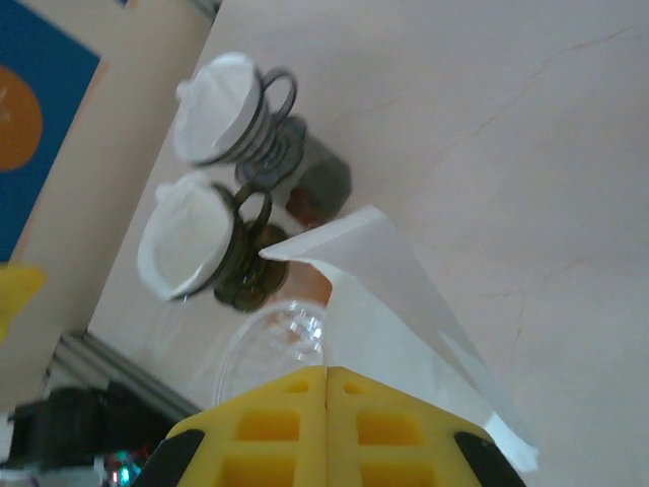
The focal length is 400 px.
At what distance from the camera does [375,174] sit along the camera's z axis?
45.9cm

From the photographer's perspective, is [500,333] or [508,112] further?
[508,112]

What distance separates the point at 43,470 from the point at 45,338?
378 mm

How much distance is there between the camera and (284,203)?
16.25 inches

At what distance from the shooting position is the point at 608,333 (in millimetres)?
295

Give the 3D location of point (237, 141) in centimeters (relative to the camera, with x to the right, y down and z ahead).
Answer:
(-7.1, -8.6, 33.5)

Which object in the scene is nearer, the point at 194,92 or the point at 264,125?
the point at 264,125

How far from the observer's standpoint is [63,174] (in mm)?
696

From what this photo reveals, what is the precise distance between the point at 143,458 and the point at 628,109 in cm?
64.3

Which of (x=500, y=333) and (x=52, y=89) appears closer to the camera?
(x=500, y=333)

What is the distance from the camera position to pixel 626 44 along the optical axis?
35.3cm

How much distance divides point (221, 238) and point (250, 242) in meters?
0.053

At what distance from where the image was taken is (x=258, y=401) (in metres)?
0.073

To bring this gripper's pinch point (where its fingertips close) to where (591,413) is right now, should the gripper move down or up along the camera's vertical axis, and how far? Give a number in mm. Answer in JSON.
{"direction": "down", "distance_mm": 89}

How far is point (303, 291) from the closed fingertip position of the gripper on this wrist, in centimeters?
32.6

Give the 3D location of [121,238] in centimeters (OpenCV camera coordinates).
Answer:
(-40.6, -0.9, 79.9)

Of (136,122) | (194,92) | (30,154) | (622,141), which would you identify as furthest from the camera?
(136,122)

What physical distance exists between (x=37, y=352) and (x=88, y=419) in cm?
36.1

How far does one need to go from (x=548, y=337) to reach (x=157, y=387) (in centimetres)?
48.4

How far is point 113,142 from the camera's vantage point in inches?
29.71

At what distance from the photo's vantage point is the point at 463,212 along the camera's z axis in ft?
1.268

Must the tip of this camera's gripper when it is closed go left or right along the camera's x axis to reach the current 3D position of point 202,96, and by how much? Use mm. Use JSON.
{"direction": "left", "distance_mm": 117}

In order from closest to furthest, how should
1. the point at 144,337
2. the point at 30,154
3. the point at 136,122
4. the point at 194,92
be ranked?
the point at 194,92, the point at 144,337, the point at 30,154, the point at 136,122

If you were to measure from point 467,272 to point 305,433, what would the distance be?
1.093 ft

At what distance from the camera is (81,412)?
44.5 cm

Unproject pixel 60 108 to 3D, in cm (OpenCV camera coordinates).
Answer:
(-44.9, -23.2, 67.5)

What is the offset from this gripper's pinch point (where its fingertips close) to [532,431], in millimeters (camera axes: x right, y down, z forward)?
(159, 110, 207)
